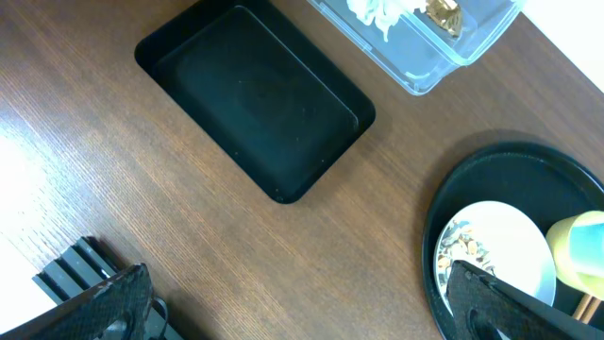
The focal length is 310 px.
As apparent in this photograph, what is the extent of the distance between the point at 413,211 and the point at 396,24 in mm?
283

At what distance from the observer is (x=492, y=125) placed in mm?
484

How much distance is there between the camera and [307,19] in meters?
0.458

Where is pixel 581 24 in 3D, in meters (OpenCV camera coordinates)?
(0.459, -0.241, 0.500)

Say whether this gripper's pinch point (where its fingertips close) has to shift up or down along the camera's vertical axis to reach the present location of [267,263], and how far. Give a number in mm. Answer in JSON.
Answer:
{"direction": "down", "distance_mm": 81}

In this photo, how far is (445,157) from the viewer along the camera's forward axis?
0.457 meters

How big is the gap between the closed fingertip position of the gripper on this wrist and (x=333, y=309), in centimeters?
32.3

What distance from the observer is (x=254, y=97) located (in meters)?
0.417

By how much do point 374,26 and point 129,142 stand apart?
1.256 ft

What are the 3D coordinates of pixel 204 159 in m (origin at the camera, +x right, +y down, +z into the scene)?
(-0.125, -0.014, 0.389)

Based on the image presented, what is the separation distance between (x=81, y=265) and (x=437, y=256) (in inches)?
16.65

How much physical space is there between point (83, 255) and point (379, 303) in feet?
1.165

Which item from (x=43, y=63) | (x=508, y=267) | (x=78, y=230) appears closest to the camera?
(x=78, y=230)

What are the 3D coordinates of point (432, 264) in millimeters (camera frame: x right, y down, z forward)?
(173, 126, 406)

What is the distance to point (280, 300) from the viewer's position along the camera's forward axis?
0.374 m

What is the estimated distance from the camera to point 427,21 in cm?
49.0

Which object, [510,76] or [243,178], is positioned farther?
[510,76]

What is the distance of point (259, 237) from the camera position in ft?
1.258

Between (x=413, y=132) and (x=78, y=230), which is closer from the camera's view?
(x=78, y=230)

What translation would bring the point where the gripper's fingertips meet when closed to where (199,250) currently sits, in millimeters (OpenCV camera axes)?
(-123, 63, 272)

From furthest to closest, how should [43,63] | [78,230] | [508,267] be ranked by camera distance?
[508,267] → [43,63] → [78,230]

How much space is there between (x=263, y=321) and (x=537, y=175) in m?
0.465

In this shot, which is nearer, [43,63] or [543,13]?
[43,63]

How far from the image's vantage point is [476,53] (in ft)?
1.217

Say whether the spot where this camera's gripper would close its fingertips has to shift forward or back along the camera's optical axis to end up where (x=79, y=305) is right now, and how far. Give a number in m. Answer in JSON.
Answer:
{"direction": "back", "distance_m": 0.029}

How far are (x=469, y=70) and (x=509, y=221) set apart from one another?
0.805ft

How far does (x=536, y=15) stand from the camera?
0.536m
